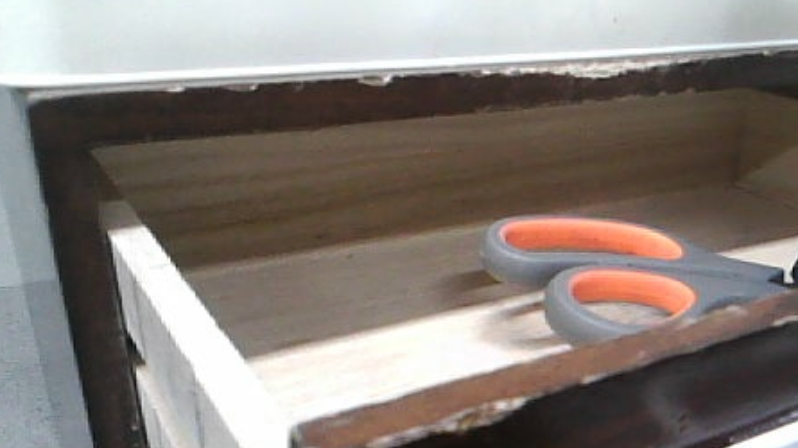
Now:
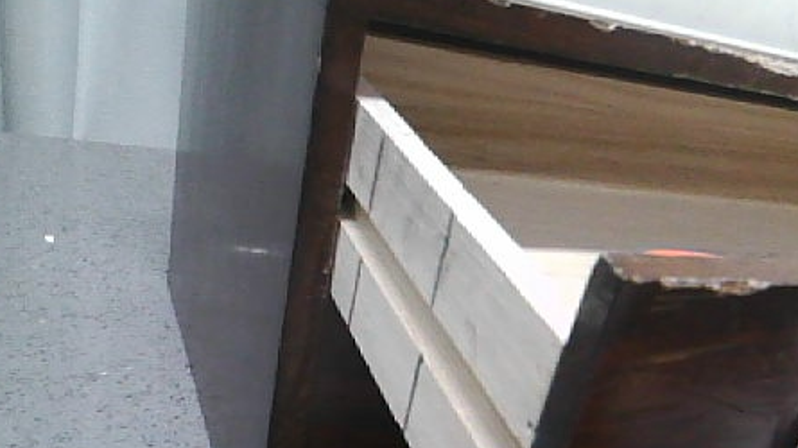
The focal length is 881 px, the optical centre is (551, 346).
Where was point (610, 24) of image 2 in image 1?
[384, 76]
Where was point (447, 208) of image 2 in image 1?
[188, 362]
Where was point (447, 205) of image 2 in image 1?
[187, 358]
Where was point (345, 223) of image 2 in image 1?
[137, 369]
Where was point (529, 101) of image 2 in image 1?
[358, 162]
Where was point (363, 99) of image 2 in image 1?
[115, 232]
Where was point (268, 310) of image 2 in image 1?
out of view
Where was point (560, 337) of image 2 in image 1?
out of view
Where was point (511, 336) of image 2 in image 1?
out of view
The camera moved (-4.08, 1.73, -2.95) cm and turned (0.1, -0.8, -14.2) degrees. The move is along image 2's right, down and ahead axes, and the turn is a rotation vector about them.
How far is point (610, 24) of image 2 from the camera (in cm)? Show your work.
In image 1: (384, 76)
Lens distortion: small
Corrected for the turn = (384, 76) rotated by (-0.1, 0.8, 14.2) degrees = (468, 47)
Parallax in x = 468 - 610 = -142 px
Pixels from centre = 468 - 551 = -83 px
Depth = (focal length · move right - pixels from centre · move ahead) / parallax = (881 · (-4.08) - (-83) · (-2.95)) / (-142) = (-3594.48 - 244.85) / (-142) = -3839.33 / (-142) = 27.0 cm
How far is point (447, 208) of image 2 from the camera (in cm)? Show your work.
In image 1: (188, 362)
Lens distortion: small
Corrected for the turn = (188, 362) rotated by (-0.1, 0.8, 14.2) degrees = (209, 276)
Parallax in x = 209 - 447 = -238 px
Pixels from centre = 209 - 551 = -342 px
Depth = (focal length · move right - pixels from centre · move ahead) / parallax = (881 · (-4.08) - (-342) · (-2.95)) / (-238) = (-3594.48 - 1008.9) / (-238) = -4603.38 / (-238) = 19.3 cm
